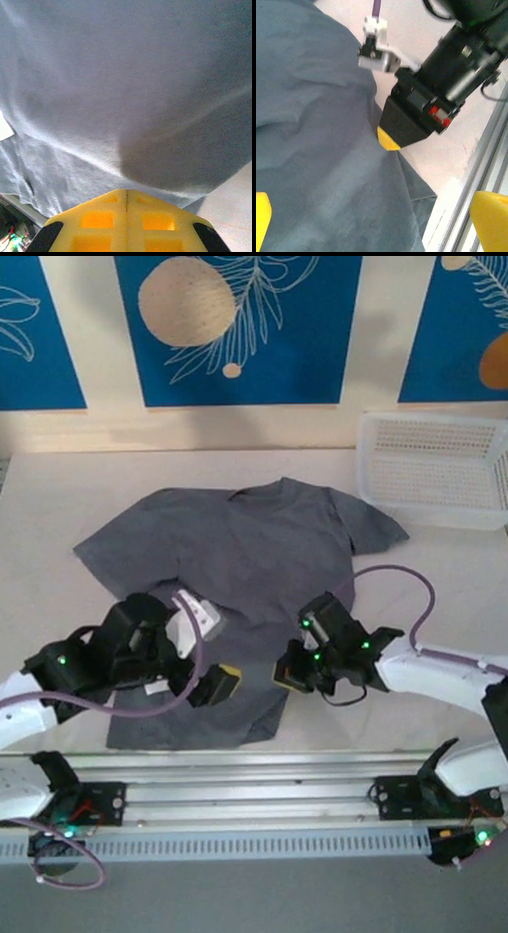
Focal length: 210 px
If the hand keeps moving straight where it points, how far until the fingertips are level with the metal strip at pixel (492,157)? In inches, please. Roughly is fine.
I'd say 8 inches.
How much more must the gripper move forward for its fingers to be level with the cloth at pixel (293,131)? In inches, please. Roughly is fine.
Estimated 7 inches.
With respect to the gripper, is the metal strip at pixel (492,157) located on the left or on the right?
Going by the photo, right.
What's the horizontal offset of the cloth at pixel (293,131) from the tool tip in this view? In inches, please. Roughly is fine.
It comes to 4 inches to the left.
